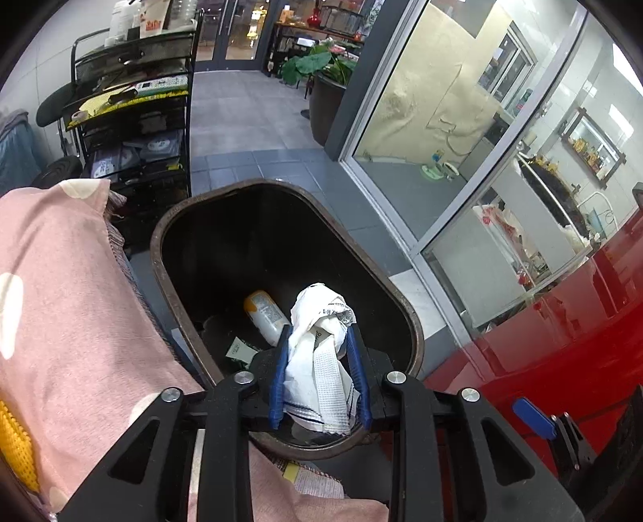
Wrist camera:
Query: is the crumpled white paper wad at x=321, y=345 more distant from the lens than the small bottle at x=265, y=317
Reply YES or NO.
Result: NO
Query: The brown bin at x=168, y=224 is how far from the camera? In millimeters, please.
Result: approximately 222 mm
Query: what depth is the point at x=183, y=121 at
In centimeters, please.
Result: approximately 53.2 cm
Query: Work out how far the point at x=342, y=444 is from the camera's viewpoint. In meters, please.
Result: approximately 0.164 m
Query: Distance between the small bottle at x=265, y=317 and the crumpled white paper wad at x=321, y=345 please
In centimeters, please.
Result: approximately 37.1 cm
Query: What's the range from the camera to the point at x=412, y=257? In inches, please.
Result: approximately 47.7 in
